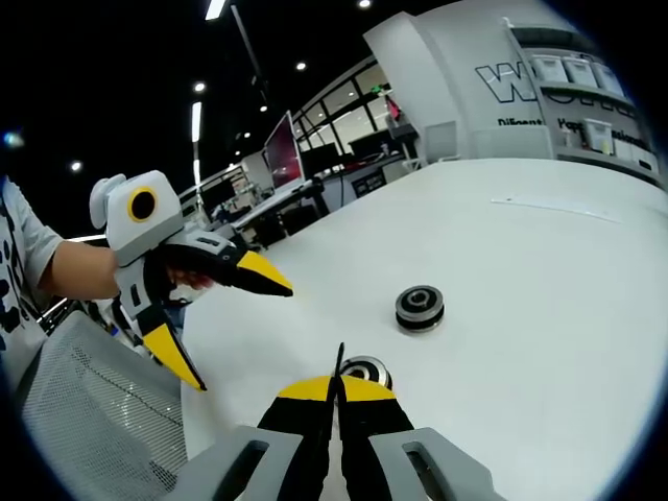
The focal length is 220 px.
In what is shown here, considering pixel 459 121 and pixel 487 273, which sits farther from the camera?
pixel 459 121

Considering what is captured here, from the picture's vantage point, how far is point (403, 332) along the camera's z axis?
0.177 meters

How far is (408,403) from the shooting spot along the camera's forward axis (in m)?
0.119

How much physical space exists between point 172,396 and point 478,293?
1.210 ft

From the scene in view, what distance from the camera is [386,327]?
190 millimetres

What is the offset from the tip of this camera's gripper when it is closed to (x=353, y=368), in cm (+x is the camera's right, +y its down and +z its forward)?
(0.8, 0.9, 1.4)

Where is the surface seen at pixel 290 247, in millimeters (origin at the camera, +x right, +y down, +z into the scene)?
(-108, -41, 513)

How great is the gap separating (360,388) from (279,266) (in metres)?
0.370

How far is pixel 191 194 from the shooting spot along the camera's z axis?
13.694ft

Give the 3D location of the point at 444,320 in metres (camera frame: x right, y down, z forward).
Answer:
(0.092, 0.047, 0.169)

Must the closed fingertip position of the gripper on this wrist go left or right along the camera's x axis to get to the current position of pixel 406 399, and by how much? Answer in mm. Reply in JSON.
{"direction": "right", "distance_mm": 43}

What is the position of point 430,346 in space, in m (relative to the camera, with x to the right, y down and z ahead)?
(0.073, 0.063, 0.153)

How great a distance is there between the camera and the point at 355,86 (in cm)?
288.1

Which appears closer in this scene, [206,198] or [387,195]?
[387,195]

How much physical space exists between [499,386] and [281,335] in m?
0.216

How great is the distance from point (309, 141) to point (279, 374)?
16.137 ft

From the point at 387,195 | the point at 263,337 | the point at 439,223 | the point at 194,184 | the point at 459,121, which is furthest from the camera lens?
the point at 194,184

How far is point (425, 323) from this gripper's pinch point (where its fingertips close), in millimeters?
78

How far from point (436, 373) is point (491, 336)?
53 mm

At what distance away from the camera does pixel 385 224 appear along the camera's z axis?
0.418 metres

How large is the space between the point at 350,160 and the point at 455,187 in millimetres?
2452

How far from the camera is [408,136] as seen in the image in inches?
82.28

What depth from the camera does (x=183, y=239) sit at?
0.535 feet

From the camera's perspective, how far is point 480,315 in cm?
15.4

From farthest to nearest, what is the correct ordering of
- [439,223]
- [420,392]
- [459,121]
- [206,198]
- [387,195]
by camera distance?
[206,198], [459,121], [387,195], [439,223], [420,392]

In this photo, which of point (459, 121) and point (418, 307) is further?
point (459, 121)

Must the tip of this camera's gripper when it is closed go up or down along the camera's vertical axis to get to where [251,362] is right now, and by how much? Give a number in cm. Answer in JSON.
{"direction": "down", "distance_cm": 4.2}
